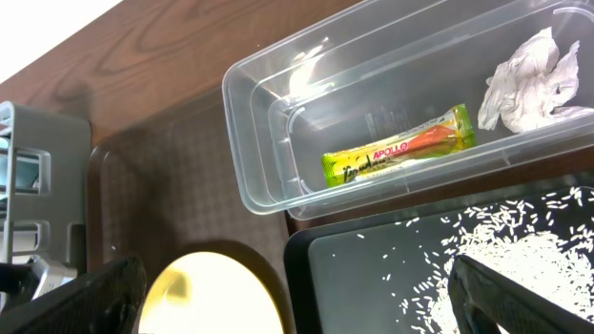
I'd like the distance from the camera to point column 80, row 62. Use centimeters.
Roughly 52.3 centimeters.
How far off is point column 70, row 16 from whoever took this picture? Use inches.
Roughly 20.2 inches.
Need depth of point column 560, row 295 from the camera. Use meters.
Roughly 0.236 meters.
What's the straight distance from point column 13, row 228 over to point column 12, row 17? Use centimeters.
Roughly 36.4 centimeters.
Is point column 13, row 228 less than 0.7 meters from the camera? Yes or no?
Yes.
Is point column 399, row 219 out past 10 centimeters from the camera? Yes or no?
Yes.
